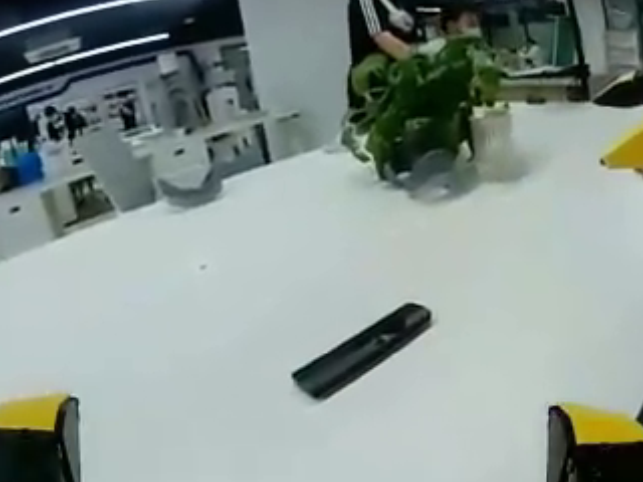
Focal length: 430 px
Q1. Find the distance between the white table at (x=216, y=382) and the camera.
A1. 39.4 centimeters

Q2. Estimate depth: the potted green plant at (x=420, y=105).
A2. 79.3 centimeters

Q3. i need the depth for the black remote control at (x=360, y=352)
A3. 38.3 centimeters

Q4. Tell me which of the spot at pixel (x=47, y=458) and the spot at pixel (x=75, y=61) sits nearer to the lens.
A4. The spot at pixel (x=47, y=458)

